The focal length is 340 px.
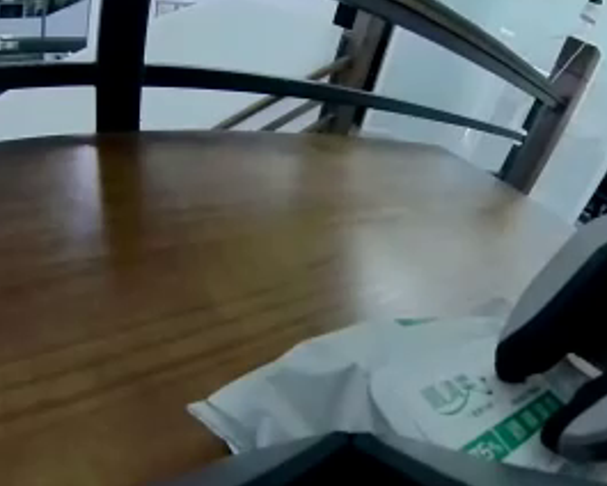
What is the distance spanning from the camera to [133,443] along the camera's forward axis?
11.9 cm

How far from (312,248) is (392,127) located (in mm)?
4233

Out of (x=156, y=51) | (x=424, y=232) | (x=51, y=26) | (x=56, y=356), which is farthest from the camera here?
(x=51, y=26)

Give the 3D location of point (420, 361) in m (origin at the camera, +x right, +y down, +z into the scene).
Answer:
(0.047, 0.047, 0.128)

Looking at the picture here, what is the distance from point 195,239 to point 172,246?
0.018 meters

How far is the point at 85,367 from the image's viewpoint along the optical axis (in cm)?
14.0

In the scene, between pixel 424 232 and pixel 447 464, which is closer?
pixel 447 464

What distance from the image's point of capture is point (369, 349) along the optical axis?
0.133 metres

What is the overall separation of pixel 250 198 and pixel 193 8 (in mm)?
1892

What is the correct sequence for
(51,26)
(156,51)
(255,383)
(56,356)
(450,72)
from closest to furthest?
(255,383) → (56,356) → (156,51) → (450,72) → (51,26)

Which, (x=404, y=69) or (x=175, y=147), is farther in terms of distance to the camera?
(x=404, y=69)

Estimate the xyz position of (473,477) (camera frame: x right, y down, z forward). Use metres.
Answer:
(0.038, 0.054, 0.063)

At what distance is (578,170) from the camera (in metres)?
2.590

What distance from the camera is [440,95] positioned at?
353.3 centimetres

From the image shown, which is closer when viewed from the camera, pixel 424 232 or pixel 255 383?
pixel 255 383

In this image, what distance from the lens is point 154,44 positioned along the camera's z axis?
63.30 inches

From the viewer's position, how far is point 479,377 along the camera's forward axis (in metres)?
0.126

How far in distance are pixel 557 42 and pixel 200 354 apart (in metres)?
3.991

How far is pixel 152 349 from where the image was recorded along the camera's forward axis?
15.8cm

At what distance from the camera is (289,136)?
49.1 cm

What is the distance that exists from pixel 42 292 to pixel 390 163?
1.514 ft

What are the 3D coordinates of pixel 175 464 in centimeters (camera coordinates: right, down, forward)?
(-5.2, 8.5, 11.6)

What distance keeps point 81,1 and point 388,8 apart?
683.6 cm
